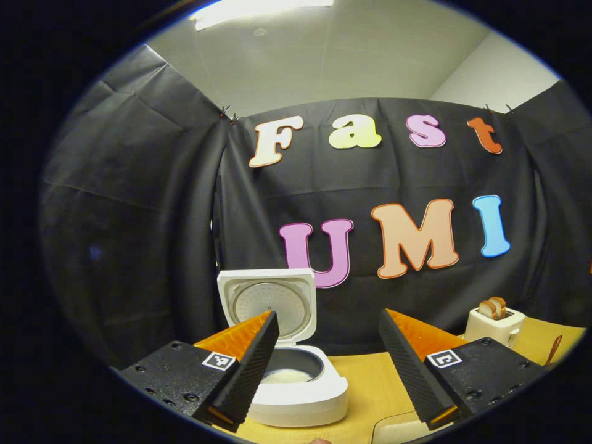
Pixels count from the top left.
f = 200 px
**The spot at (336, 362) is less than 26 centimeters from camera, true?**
No.

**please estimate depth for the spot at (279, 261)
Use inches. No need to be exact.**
31 inches.

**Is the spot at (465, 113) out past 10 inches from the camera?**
Yes.

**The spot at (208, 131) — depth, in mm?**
838 millimeters.

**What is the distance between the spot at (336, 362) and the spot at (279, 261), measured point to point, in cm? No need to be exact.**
50 centimeters.

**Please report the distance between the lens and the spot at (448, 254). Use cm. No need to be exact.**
53 centimeters.

